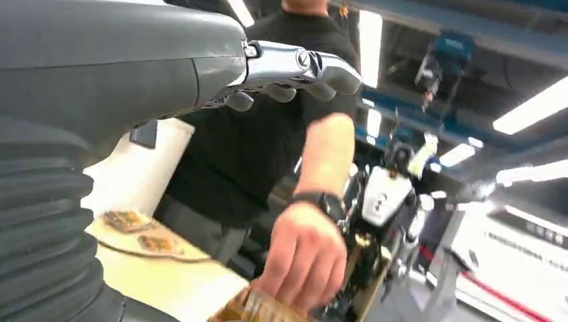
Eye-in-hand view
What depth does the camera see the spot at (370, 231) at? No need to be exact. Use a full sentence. The image puts the spot at (370, 231) at a depth of 2.2 m.
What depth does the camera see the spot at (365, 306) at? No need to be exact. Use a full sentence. The image puts the spot at (365, 306) at a depth of 2.3 m.
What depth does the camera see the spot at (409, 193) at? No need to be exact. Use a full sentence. The image puts the spot at (409, 193) at a depth of 2.1 m.
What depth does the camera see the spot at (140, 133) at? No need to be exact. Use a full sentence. The image puts the spot at (140, 133) at a depth of 0.6 m.
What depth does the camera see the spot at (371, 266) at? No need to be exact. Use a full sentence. The image puts the spot at (371, 266) at a depth of 2.3 m.
